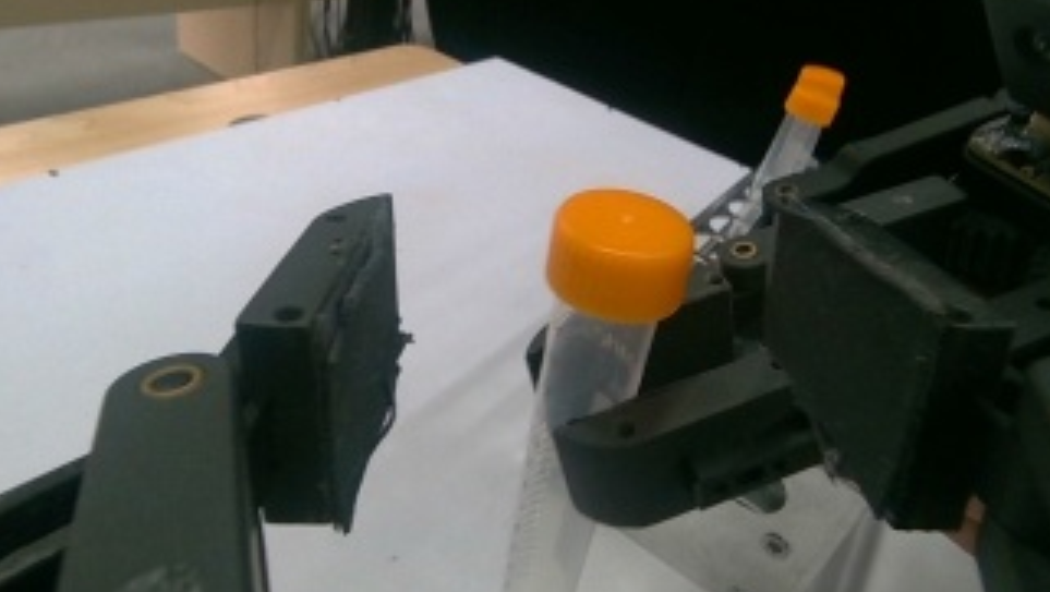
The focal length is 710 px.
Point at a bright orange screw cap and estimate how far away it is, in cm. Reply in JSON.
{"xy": [623, 233], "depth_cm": 9.9}
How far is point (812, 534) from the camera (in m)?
0.211
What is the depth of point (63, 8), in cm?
138.9
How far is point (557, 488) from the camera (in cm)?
12.2
